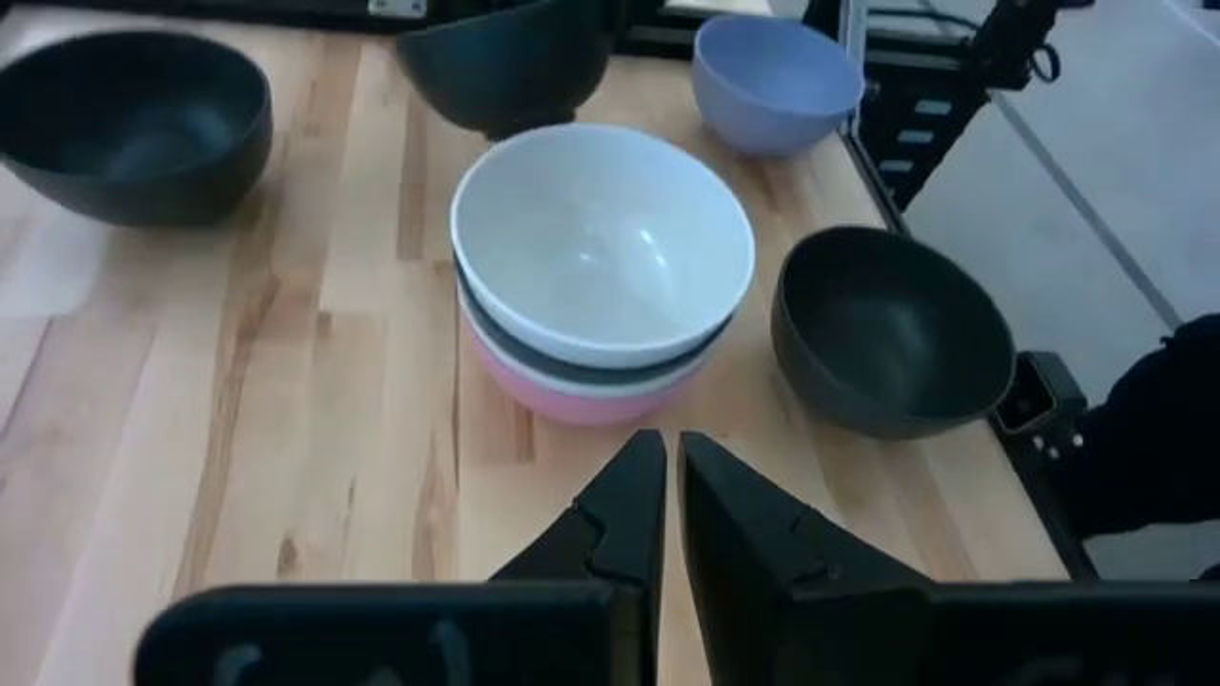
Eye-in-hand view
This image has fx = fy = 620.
(1) Find the true width of the white bowl at pixel (603, 237). Give it in centimetres. A rough figure will do. Tell me briefly.
Solution: The white bowl at pixel (603, 237) is roughly 15 centimetres across.
(2) Tell me the distance from the camera to the white bowl at pixel (603, 237). Give it in centimetres. A rough figure will do. Answer in a sentence.
Solution: The camera depth at the white bowl at pixel (603, 237) is 37 centimetres.
(3) How far from the top black bowl at pixel (506, 67) is the white bowl at pixel (603, 237) in centimetres? A rough figure will do. Answer in a sentence.
Solution: The vector from the white bowl at pixel (603, 237) to the top black bowl at pixel (506, 67) has a length of 11 centimetres.
